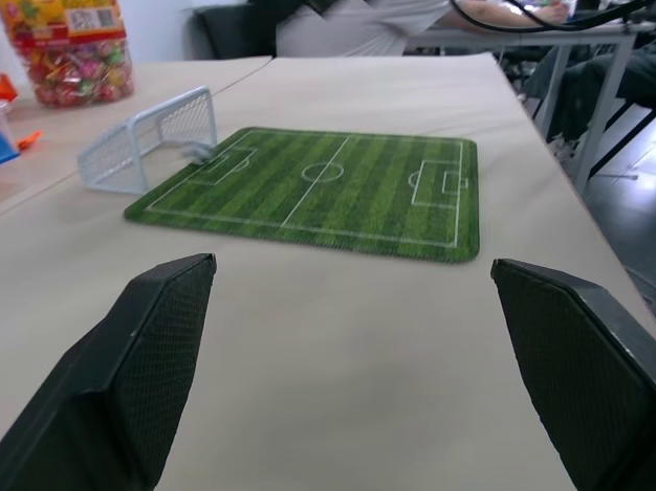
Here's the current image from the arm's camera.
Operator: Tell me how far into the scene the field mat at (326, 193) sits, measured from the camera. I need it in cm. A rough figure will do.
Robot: I'd say 29cm.
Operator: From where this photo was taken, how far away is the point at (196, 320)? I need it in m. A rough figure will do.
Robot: Somewhere near 0.09m.
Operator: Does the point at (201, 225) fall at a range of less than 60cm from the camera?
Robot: Yes
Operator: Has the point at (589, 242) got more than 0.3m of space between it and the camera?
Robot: No
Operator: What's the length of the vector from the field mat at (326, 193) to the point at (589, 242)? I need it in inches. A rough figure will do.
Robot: Best guess: 6in.
